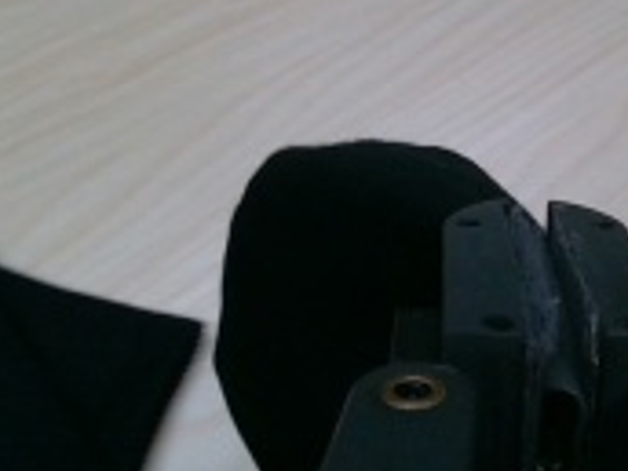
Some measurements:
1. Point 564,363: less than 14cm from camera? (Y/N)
Y
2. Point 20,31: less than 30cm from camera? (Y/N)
N
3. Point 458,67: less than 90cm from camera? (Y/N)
Y
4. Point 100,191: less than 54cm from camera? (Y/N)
Y
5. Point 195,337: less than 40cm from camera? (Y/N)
Y
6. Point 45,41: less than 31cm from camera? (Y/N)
N
